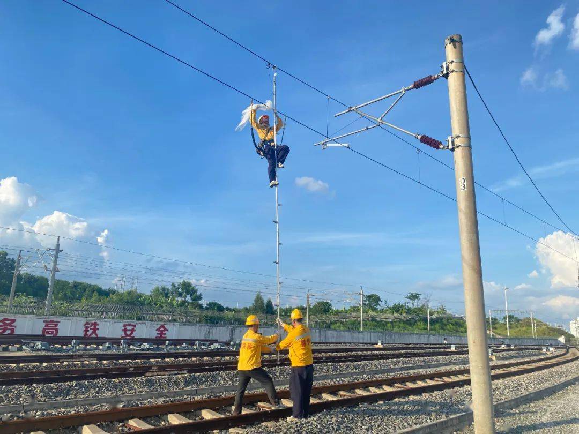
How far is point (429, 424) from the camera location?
7887mm

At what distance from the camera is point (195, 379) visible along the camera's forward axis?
12055mm

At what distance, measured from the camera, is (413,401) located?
10586mm

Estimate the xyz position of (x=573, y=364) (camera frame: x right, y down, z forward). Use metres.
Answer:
(18.06, 9.38, 26.42)

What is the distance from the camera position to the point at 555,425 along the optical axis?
9.16 meters

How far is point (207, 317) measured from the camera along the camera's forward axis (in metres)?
38.2

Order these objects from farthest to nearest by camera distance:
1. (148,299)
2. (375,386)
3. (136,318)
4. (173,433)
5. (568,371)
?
(148,299) → (136,318) → (568,371) → (375,386) → (173,433)

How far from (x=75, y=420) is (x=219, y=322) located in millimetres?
32605

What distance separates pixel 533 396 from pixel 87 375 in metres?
12.9

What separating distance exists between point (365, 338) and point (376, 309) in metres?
34.2

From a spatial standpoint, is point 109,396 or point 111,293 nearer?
point 109,396

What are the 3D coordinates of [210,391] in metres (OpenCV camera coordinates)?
(-2.07, 4.56, 10.88)

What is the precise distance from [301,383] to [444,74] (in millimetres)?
6628

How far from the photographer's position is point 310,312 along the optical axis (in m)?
63.2

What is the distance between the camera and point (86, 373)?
1251cm

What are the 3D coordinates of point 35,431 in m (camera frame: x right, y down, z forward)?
(-4.05, 3.42, 6.63)

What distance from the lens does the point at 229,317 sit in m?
40.2

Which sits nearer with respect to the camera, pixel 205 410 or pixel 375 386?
pixel 205 410

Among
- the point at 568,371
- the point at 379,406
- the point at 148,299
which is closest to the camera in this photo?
the point at 379,406

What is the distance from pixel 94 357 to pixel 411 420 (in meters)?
13.4

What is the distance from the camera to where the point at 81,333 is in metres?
28.1

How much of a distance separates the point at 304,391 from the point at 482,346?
3.32 metres

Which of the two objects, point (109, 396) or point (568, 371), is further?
point (568, 371)
